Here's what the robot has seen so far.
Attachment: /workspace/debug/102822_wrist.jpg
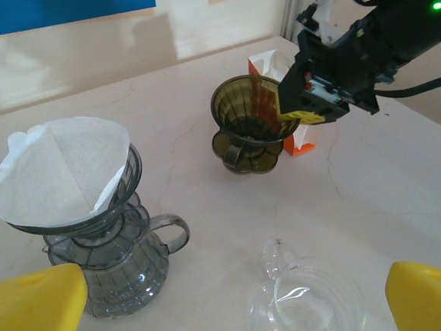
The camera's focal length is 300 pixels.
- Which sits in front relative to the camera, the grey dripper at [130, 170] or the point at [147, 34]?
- the grey dripper at [130, 170]
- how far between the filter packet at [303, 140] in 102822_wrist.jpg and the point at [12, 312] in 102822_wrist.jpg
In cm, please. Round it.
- 48 centimeters
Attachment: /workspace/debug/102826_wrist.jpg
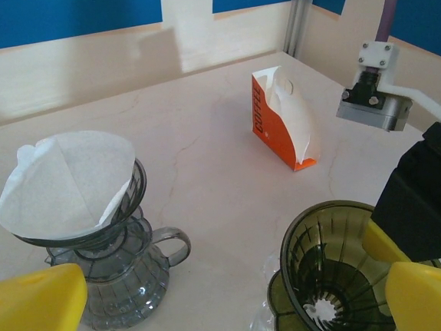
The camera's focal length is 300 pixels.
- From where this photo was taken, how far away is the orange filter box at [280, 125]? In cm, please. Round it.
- 48 centimeters
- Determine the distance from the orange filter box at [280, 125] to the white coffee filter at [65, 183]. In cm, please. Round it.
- 33 centimeters
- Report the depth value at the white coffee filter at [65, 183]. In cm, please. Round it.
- 26 centimeters
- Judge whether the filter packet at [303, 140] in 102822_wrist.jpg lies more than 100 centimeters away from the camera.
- no
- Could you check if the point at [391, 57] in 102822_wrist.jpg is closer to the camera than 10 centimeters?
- no
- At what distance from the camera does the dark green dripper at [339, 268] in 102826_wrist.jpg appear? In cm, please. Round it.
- 24 centimeters
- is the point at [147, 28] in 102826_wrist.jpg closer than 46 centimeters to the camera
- no
